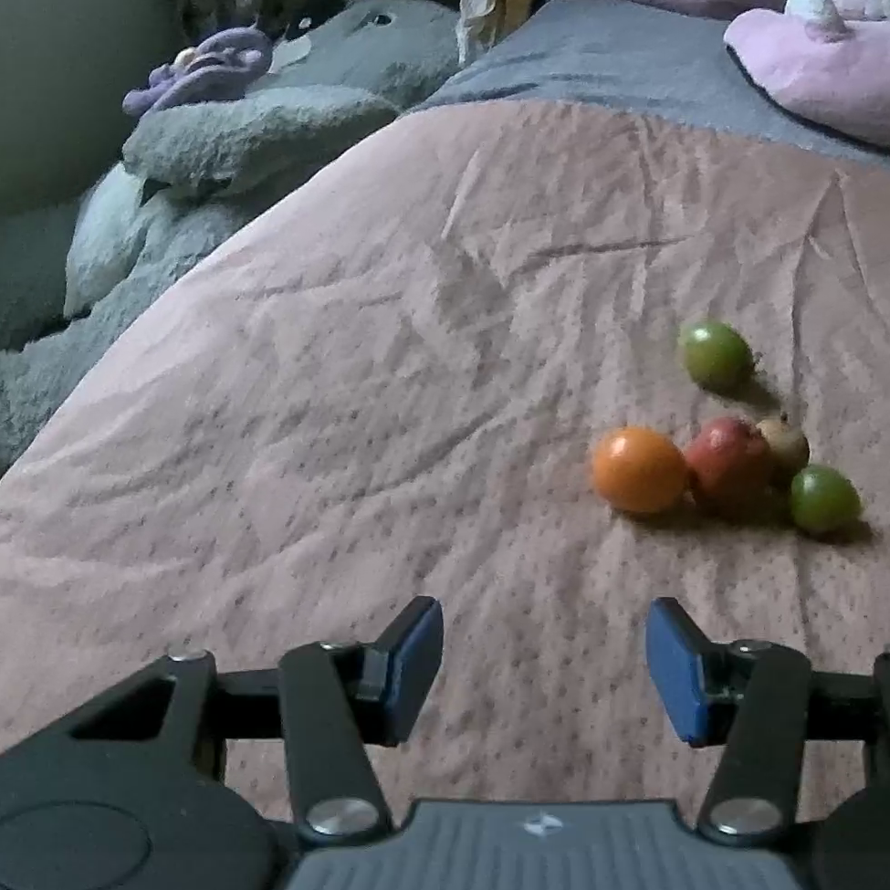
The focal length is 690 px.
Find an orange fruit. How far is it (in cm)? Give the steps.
Pixel: (640, 472)
Opposite edges: (591, 470), (687, 470)
Apparent span = 687 - 591 = 96 px
Real span ≈ 3.6 cm
Distance = focal length × real span / apparent span = 690 × 3.6 / 96 = 25.9 cm
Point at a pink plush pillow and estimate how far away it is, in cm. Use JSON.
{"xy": [889, 85], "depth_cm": 53.4}
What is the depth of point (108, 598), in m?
0.195
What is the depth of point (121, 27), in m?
0.939
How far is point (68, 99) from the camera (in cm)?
87.7
